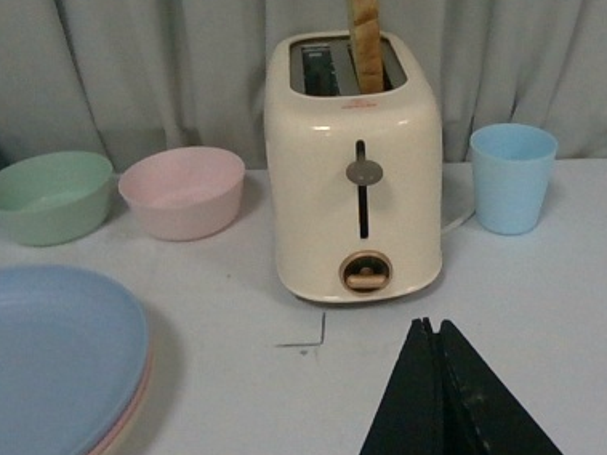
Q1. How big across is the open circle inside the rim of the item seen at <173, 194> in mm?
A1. 107

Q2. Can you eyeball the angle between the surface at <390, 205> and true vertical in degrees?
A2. 3

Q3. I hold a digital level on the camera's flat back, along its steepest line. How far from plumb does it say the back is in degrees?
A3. 33

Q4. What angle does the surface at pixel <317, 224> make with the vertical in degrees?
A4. 2

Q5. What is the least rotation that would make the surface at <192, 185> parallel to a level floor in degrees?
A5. 63

